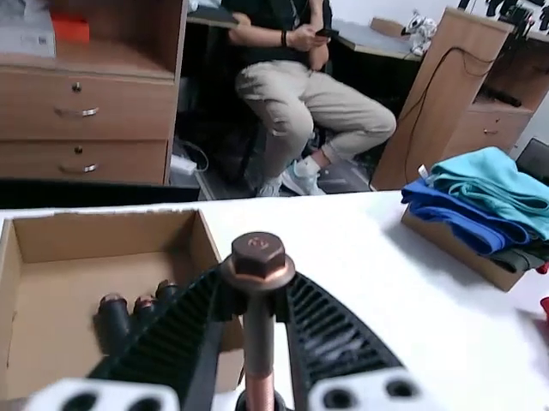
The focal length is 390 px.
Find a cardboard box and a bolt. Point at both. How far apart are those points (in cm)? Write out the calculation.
Cardboard box: pixel (62, 260), depth ≈ 33.9 cm
Bolt: pixel (258, 252), depth ≈ 11.5 cm
Difference across the image ≈ 18.4 cm
Depth difference = 33.9 − 11.5 = 22.4 cm
Total distance = √(difference across the image² + depth difference²) = √(18.4² + 22.4²) = 29.0 cm
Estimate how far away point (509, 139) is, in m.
1.941
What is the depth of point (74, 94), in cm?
100.3
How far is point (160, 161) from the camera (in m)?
1.236
